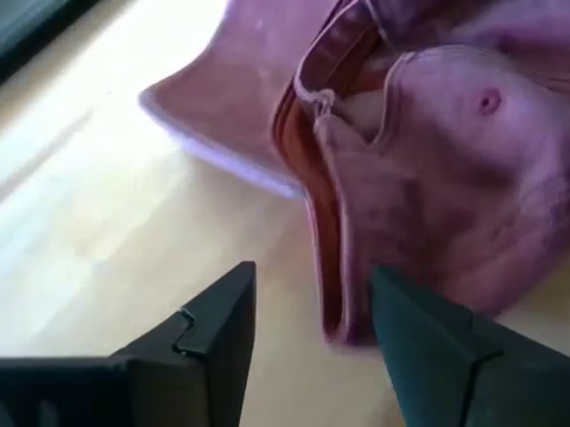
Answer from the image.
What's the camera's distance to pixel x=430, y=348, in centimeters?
Roughly 7.2 cm
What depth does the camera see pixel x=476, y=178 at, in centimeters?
Roughly 14.9 cm
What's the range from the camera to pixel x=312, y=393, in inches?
Roughly 5.9 in
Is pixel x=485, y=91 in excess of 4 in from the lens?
Yes
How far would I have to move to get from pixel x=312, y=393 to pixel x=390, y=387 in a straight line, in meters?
Roughly 0.030 m
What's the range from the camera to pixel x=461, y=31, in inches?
Roughly 7.3 in
